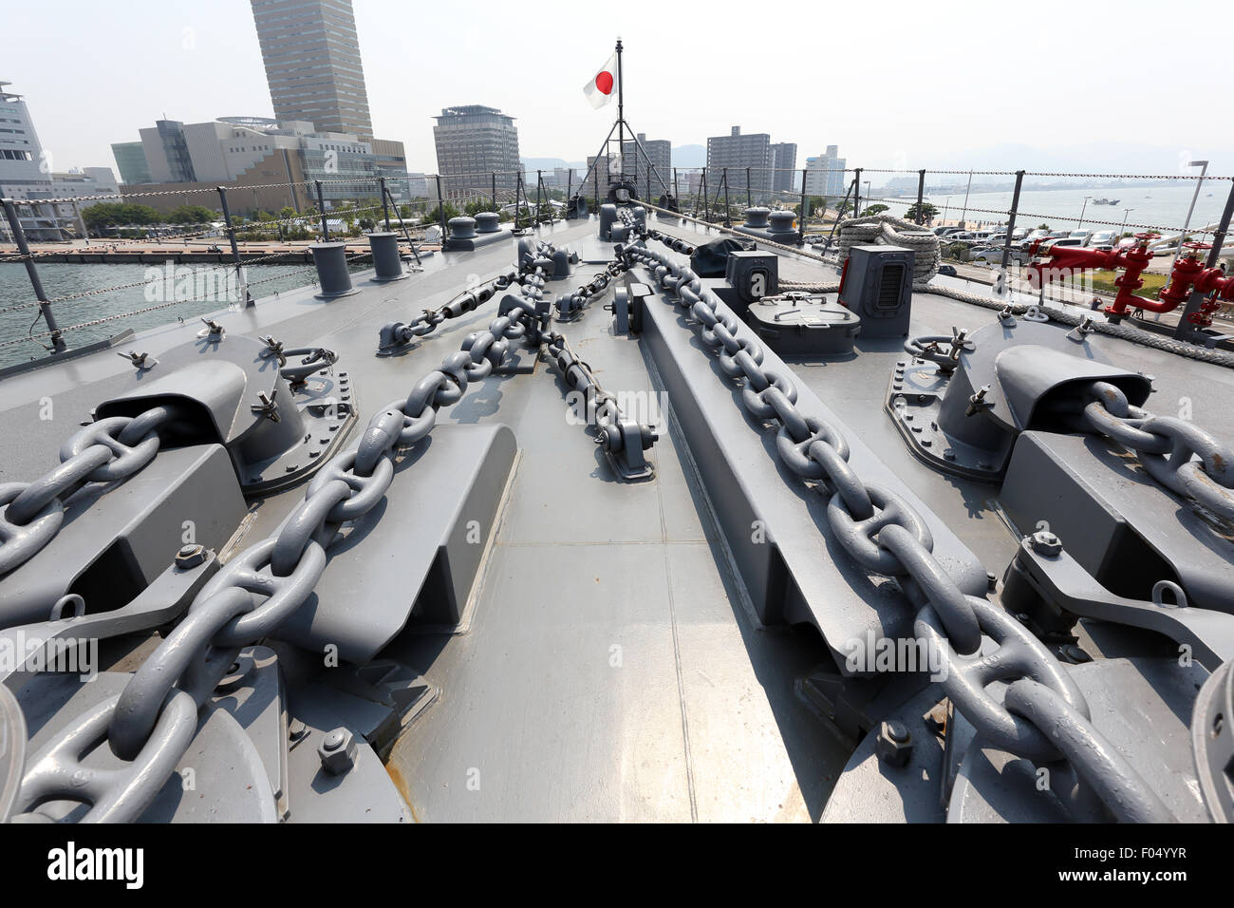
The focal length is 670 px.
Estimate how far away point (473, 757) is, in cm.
212.7
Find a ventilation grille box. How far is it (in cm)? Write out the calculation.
Pixel: (880, 290)
Edge pixels: (875, 246), (885, 336)
Span in pixels = √((885 − 875)² + (336 − 246)²) = 91 px
Physical span ≈ 62.6 cm
Distance = focal length × physical span / span in pixels = 670 × 62.6 / 91 = 460.9 cm
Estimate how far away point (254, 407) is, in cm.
302.2
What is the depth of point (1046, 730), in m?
1.648
